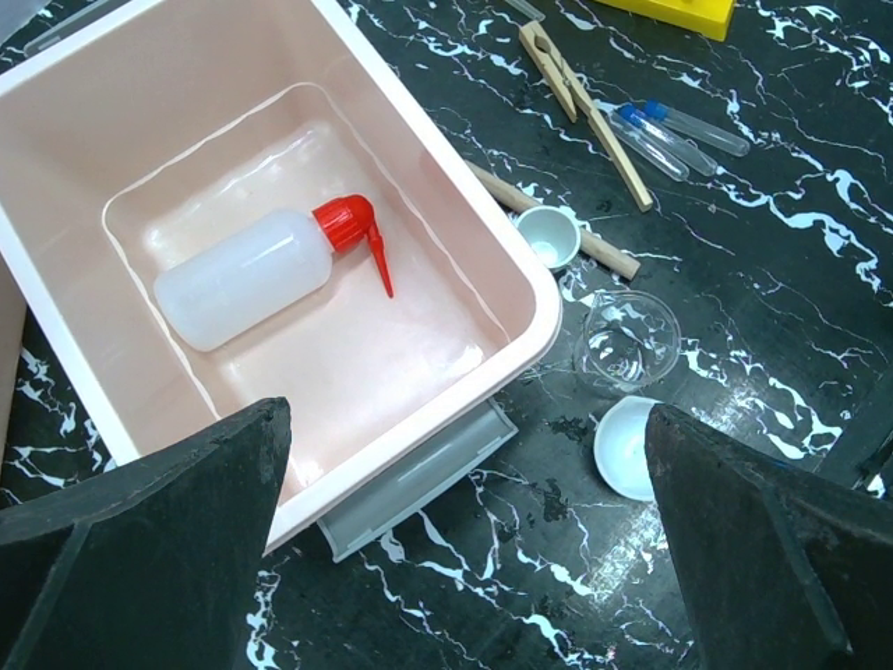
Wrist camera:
<question>I'm aiming for the white squeeze bottle: left or right from here? Tell me briefly.</question>
<answer>Left!</answer>
<question>Are my finger tips less than 40 cm off from the small white cup at [549, 231]? Return a boolean.</question>
<answer>true</answer>
<question>Could you estimate how far the white squeeze bottle is from the camera? No need to be exact. Tell me briefly.</question>
<answer>About 39 cm.</answer>
